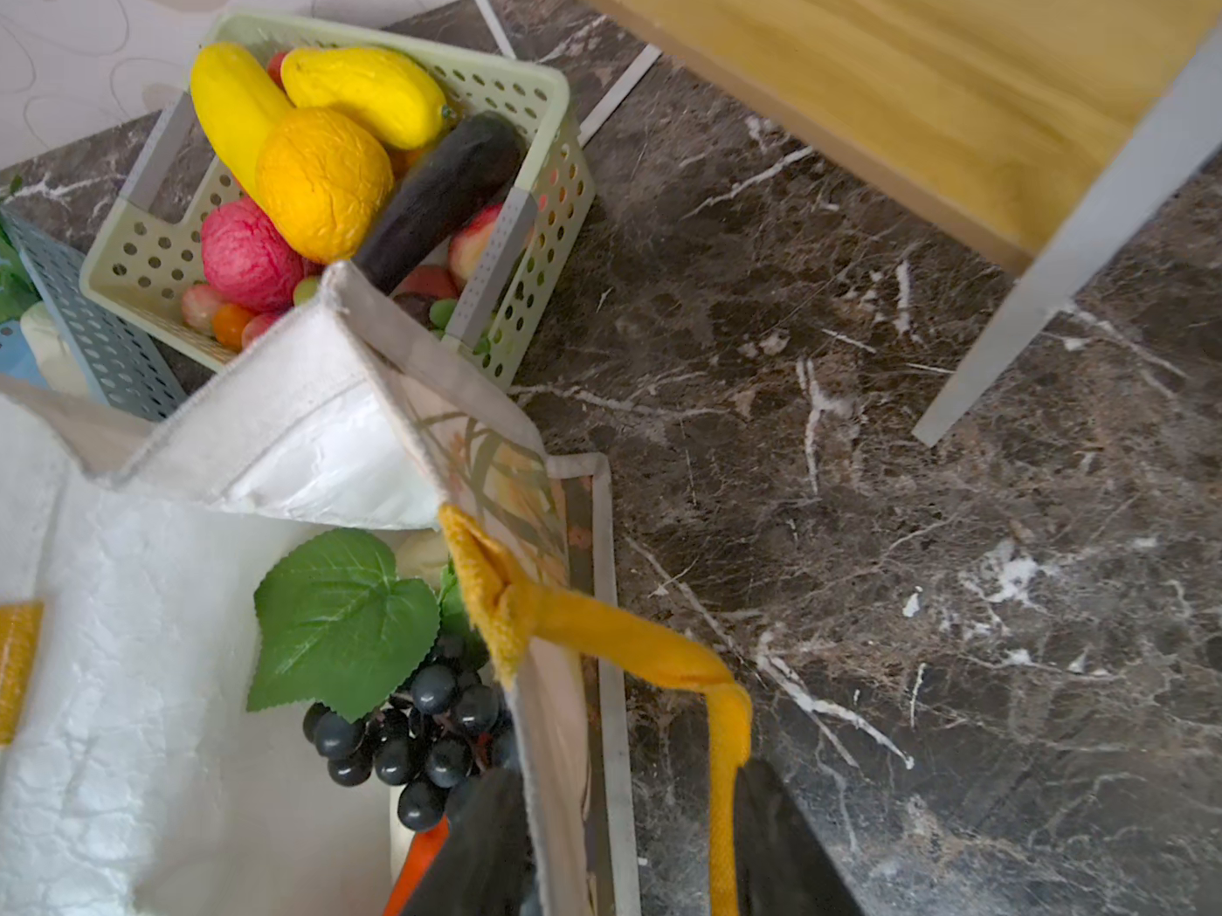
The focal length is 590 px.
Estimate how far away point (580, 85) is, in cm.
41.0
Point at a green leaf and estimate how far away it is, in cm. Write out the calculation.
Location: (347, 622)
Opposite edges: (258, 617), (437, 629)
Size in pixels = sqrt((437 - 258)^2 + (629 - 617)^2) = 179 px
True size: about 7.5 cm
Depth = focal length * true size / size in pixels = 590 * 7.5 / 179 = 24.7 cm
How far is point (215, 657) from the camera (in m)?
0.23
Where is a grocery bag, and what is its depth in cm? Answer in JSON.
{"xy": [79, 825], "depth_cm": 18.5}
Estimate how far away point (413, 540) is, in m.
0.27
